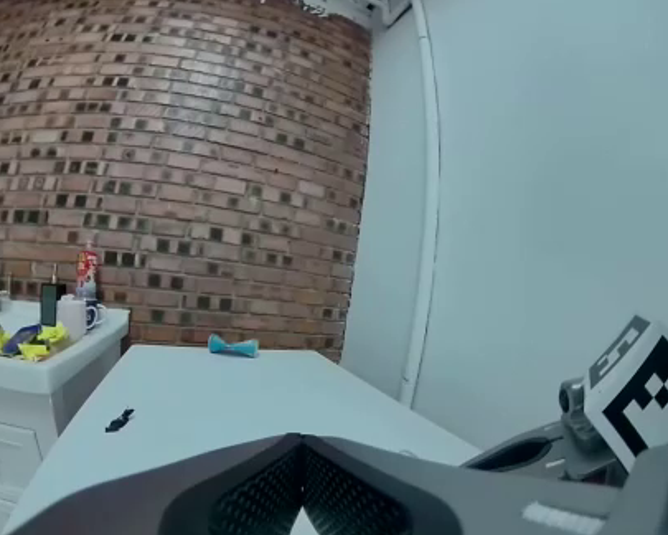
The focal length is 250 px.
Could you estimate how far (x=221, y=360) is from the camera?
57.3cm

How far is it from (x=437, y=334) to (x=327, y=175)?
739 mm

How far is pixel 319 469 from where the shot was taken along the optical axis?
74 mm

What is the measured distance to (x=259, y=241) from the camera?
2.899ft

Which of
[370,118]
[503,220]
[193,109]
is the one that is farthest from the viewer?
[370,118]

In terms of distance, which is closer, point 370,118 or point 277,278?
point 277,278

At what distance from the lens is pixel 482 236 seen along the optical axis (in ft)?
2.000

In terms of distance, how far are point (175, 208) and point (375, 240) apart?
29.02 inches

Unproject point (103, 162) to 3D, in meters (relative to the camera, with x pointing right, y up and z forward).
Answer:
(-0.758, 0.398, 0.624)

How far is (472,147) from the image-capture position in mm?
666

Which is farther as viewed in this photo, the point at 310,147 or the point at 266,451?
the point at 310,147

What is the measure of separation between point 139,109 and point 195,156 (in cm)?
29.0

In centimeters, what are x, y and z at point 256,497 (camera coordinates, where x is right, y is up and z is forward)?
(-2.2, -7.0, 5.4)

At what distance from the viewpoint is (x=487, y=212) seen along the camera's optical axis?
60.7 centimetres

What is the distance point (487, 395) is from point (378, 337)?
0.422 meters

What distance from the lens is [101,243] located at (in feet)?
2.032

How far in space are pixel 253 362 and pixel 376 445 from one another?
0.410 m

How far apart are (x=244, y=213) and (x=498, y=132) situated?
32.24 inches

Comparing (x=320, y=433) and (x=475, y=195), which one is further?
(x=475, y=195)

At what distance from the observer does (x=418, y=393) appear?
660 mm

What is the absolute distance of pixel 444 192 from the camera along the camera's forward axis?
2.396 feet

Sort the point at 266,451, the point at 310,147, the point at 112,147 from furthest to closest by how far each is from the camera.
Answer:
the point at 310,147, the point at 112,147, the point at 266,451

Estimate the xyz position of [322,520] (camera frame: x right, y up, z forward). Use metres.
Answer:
(-0.001, -0.096, 0.066)
